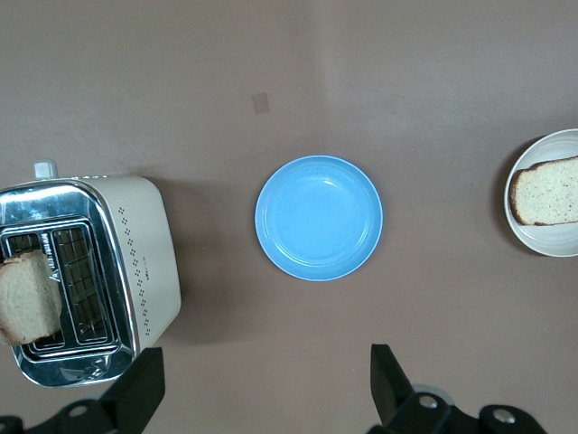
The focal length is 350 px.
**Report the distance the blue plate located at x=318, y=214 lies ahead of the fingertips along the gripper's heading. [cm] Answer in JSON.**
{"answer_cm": 39.9}

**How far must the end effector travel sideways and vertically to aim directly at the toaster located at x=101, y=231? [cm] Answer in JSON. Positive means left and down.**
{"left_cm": 20.4, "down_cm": -3.1}

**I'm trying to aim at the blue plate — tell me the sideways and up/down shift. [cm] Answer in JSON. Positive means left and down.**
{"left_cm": -5.2, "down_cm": -3.7}

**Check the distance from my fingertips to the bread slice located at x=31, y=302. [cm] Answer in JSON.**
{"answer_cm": 36.6}

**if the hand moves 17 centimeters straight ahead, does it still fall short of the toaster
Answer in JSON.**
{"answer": true}

